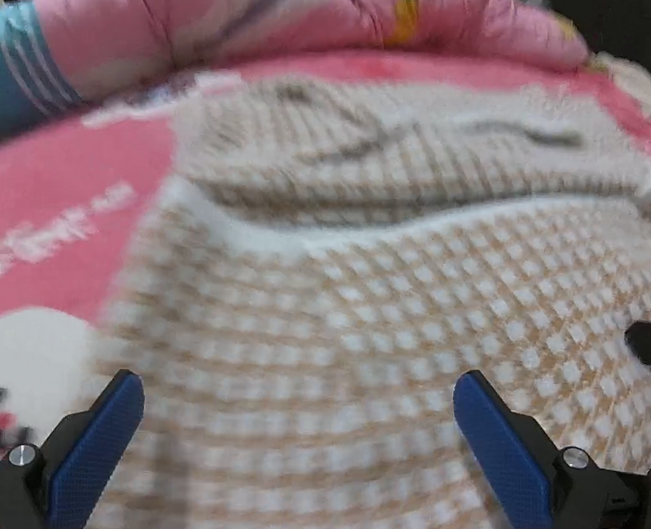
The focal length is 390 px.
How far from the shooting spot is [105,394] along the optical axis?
8.5cm

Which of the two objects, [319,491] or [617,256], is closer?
[319,491]

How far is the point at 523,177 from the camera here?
0.661 feet

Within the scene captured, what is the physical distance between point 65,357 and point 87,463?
0.108 meters

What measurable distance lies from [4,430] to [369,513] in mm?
154

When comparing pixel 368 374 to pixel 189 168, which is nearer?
pixel 368 374

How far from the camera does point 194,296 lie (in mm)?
152

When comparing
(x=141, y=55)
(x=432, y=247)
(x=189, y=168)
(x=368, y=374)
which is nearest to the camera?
(x=368, y=374)

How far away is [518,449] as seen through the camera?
7.2 centimetres

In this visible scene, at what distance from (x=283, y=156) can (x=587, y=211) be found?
0.187 metres

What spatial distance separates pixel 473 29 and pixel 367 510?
34.11 inches

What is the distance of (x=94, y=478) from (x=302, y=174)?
0.178 metres

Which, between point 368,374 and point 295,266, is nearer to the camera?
point 368,374

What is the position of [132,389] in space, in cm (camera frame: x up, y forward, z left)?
(-3.5, 9.3, 5.3)

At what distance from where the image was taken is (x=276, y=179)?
0.667 feet

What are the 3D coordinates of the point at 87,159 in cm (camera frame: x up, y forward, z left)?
(11.3, 33.6, 24.7)

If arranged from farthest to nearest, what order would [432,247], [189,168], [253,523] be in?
[189,168] → [432,247] → [253,523]

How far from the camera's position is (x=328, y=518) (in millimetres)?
98

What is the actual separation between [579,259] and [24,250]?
344 mm

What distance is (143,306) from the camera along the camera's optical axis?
136 millimetres

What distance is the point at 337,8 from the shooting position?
1.933 ft

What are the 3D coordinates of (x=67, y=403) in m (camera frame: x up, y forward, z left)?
(-0.060, 0.130, 0.110)

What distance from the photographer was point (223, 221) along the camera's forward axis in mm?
187
